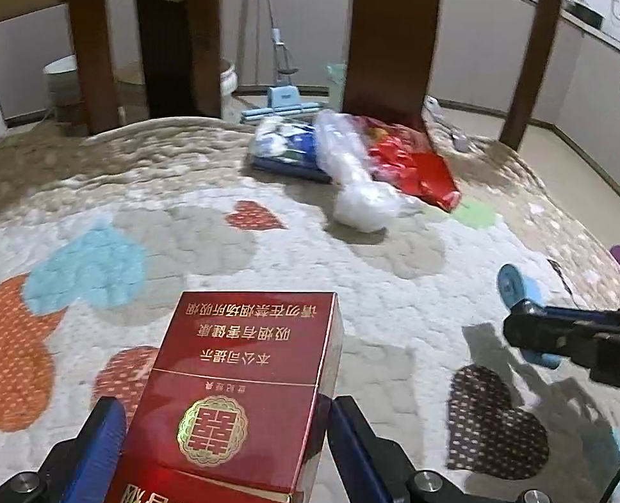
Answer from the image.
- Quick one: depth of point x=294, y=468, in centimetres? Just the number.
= 8.5
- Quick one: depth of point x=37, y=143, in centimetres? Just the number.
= 27.3
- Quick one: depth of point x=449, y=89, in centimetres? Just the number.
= 178.9
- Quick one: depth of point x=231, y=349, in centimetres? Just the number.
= 11.4
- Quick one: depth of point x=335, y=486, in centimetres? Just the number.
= 15.4
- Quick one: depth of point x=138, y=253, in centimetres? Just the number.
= 24.4
